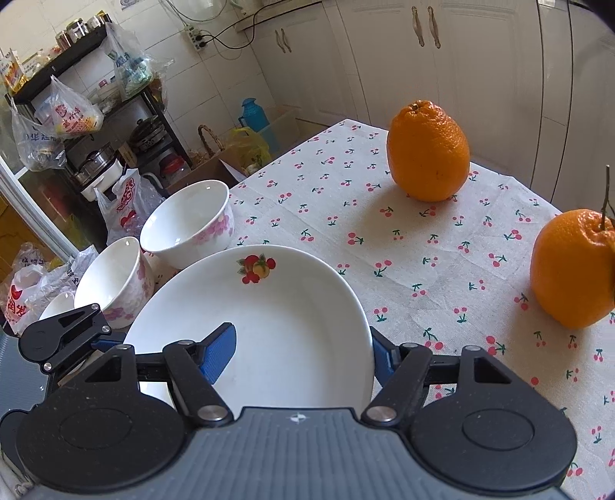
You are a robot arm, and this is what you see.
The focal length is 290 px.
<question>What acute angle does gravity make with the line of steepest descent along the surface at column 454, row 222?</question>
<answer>90 degrees.</answer>
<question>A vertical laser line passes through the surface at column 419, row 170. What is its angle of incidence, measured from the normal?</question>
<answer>81 degrees.</answer>
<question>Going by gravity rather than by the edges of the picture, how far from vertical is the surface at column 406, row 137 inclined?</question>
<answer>23 degrees.</answer>
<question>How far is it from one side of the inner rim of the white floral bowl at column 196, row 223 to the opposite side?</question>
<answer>4.0 inches.</answer>
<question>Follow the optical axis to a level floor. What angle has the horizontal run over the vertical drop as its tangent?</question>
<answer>44 degrees.</answer>
